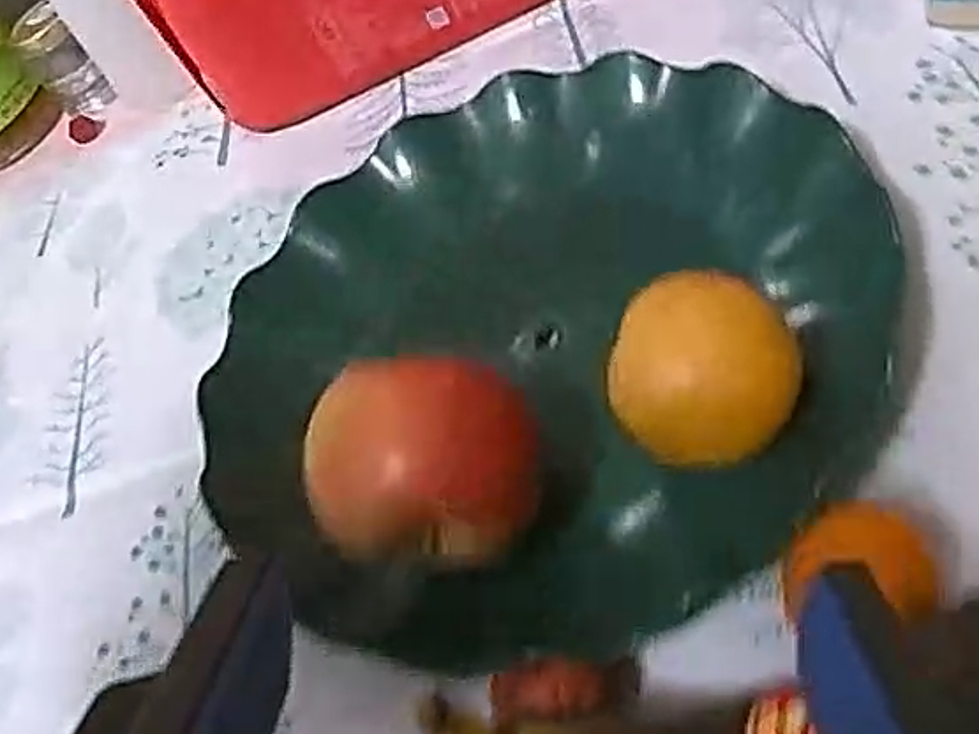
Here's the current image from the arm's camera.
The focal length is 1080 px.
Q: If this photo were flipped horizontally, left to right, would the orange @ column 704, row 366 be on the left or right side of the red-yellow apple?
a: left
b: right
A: a
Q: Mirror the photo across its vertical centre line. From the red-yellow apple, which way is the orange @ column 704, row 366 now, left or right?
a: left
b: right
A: a
